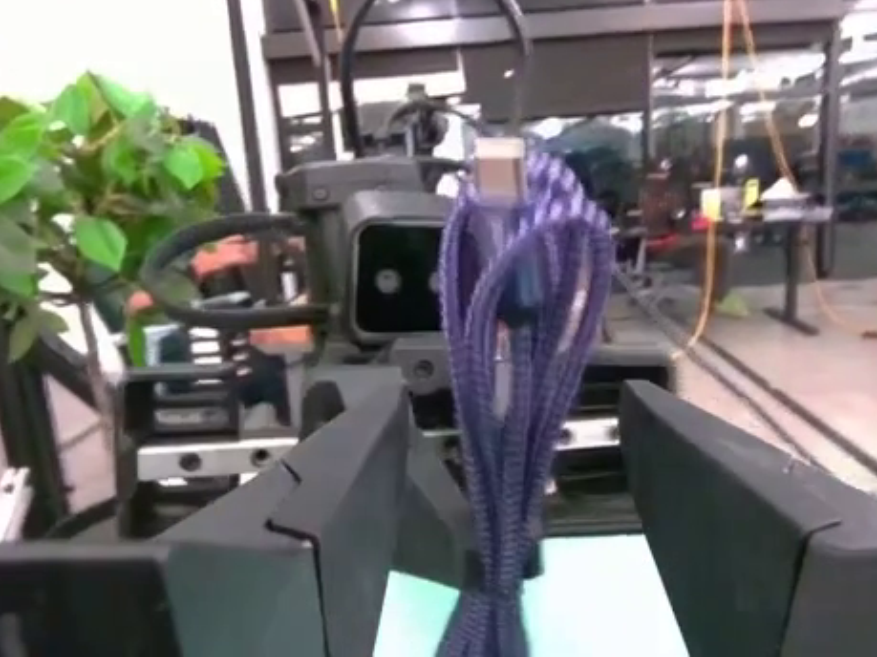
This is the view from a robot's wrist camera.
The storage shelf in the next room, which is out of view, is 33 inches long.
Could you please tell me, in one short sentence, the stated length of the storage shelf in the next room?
The storage shelf is 33 inches long.
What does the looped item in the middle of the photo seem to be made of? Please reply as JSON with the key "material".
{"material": "woven cord"}
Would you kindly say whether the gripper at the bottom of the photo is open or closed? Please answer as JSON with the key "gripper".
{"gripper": "open"}
What left-right and up-down translation of the end effector aligns it with the spot @ (499, 161), leaving depth alone (inches)? Answer in JSON. Use signs: + is right and down.
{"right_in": -0.2, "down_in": -1.7}
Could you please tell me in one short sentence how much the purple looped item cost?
I can't tell its price from the photo.
How far in front of the end effector tip, along its axis, is the spot @ (499, 161) (inches)? Answer in JSON.
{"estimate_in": 0.4}
